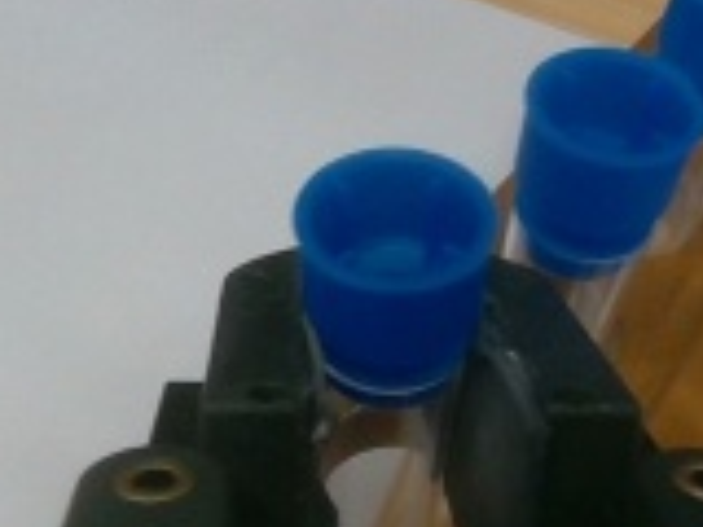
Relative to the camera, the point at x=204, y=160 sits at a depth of 28 cm.
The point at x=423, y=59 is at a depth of 32 cm.
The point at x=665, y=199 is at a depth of 8 cm.
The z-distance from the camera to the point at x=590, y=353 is 8 cm.
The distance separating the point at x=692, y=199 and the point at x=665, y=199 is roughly 6 cm.
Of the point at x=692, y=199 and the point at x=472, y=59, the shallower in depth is the point at x=692, y=199.
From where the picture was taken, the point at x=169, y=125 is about 30 cm away.
